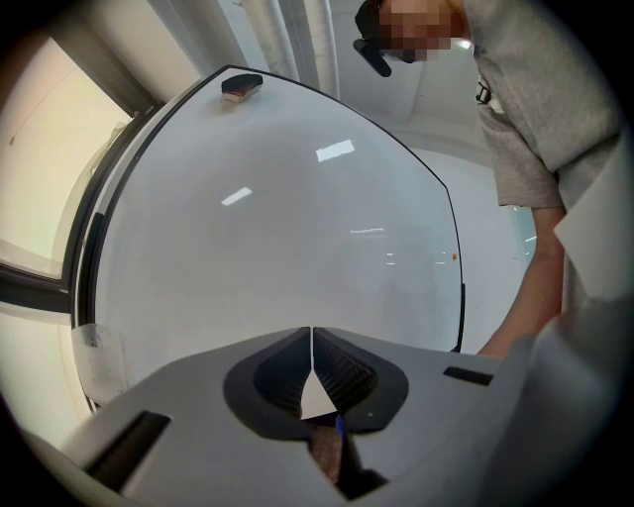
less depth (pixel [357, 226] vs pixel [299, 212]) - Pixel [299, 212]
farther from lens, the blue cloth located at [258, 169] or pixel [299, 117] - Not in view
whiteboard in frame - YES
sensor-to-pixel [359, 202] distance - 12.5 in
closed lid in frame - NO
